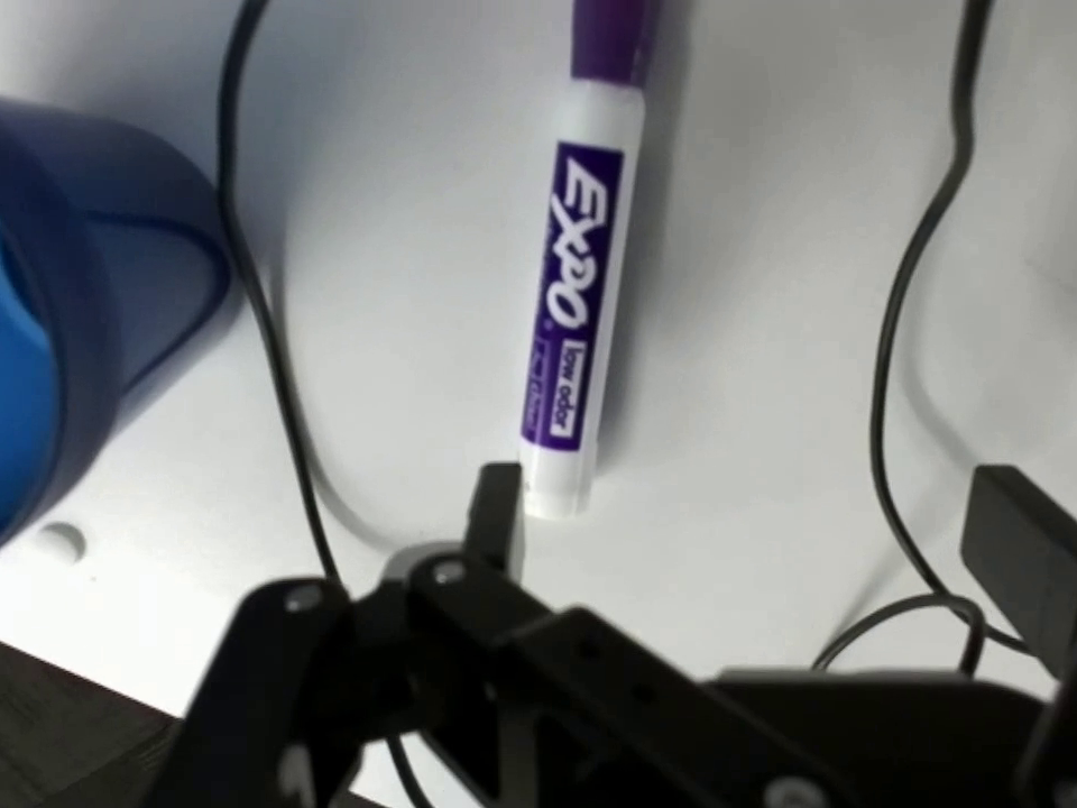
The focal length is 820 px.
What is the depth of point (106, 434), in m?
0.13
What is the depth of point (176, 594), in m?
0.21
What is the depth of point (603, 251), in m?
0.17
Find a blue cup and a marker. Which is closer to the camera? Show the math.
Blue cup: at (82, 281), depth: about 11.7 cm
Marker: at (577, 281), depth: about 17.3 cm
Depths: 11.7 < 17.3
Closer to the camera: blue cup
